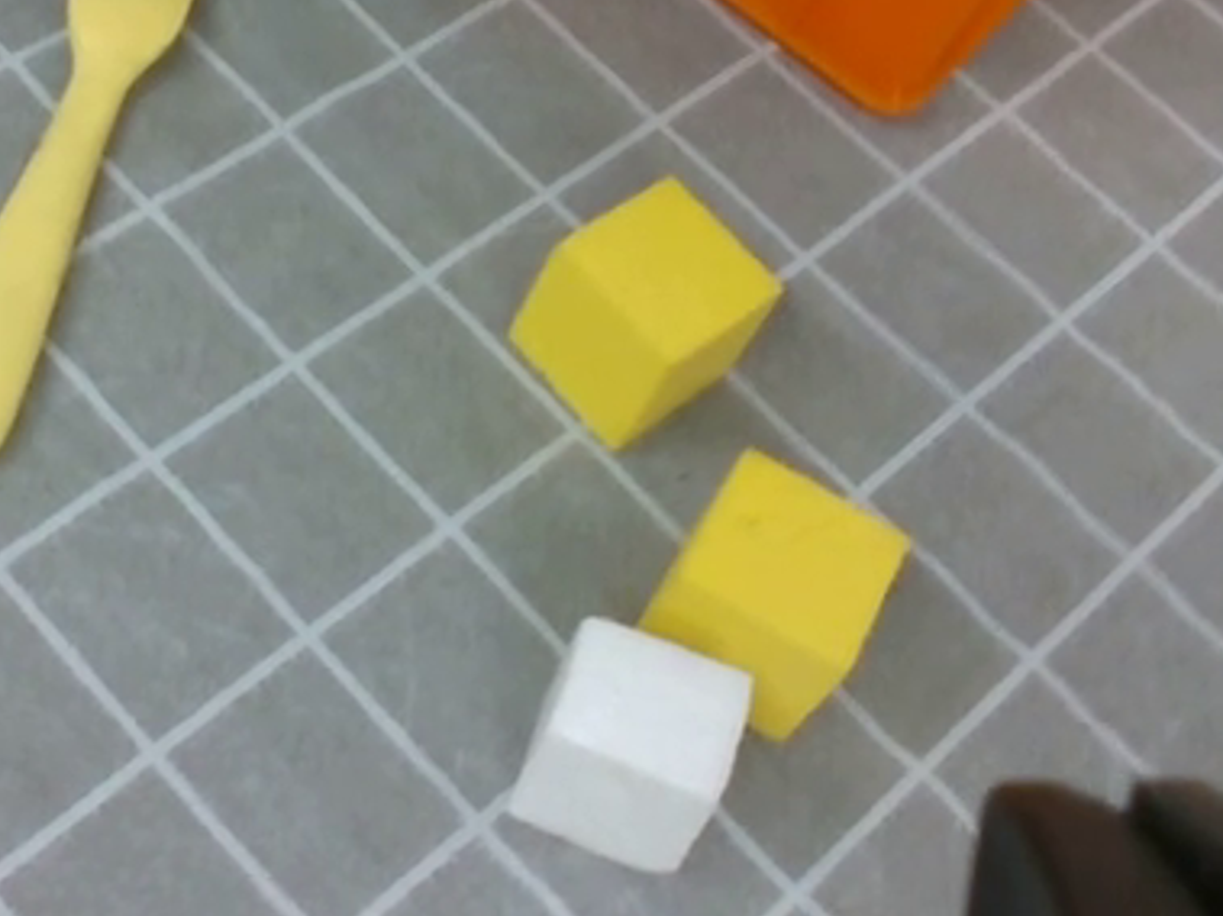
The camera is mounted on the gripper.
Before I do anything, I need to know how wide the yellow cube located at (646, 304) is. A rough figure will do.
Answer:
0.05 m.
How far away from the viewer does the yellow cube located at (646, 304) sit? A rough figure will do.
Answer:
0.40 m.
